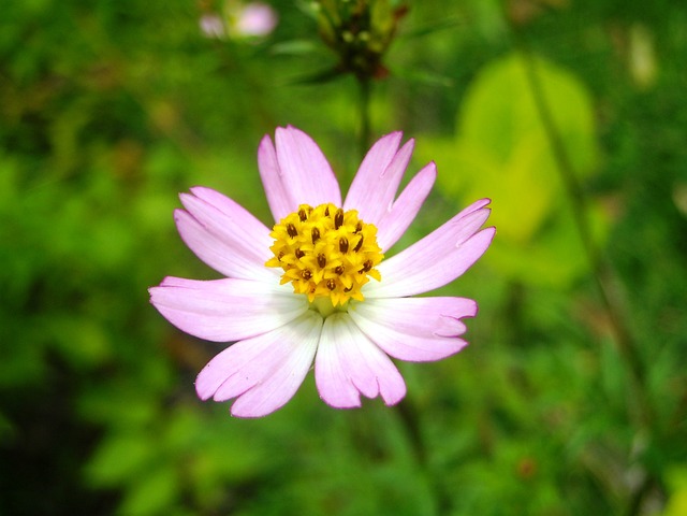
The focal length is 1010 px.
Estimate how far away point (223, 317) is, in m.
0.094
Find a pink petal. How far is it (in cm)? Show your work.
Position in the image: (225, 306)
Endpoints: (150, 301), (306, 310)
Size in pixels = √((306 - 150)² + (310 - 301)²) = 156 px
Actual size ≈ 1.5 cm
Depth = focal length × actual size / size in pixels = 1010 × 1.5 / 156 = 9.7 cm
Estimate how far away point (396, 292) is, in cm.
9.7
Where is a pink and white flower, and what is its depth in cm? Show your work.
Position in the image: (321, 278)
Endpoints: (173, 324), (492, 227)
Size in pixels = √((492 - 173)² + (324 - 227)²) = 333 px
Actual size ≈ 3.2 cm
Depth = focal length × actual size / size in pixels = 1010 × 3.2 / 333 = 9.7 cm
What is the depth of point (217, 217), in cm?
9.8
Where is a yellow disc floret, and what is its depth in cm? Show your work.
Position in the image: (325, 253)
Endpoints: (269, 233), (378, 271)
Size in pixels = √((378 - 269)² + (271 - 233)²) = 115 px
Actual size ≈ 1.1 cm
Depth = focal length × actual size / size in pixels = 1010 × 1.1 / 115 = 9.7 cm
